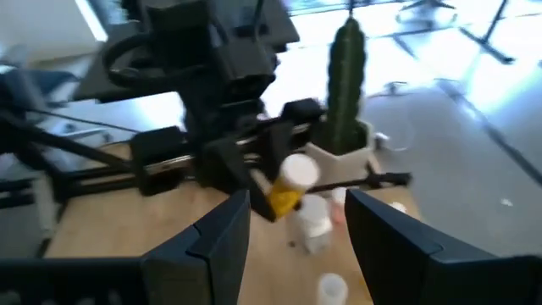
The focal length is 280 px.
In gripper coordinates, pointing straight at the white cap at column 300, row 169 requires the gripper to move down.
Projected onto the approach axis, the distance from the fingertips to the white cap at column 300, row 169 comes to 11.7 centimetres.
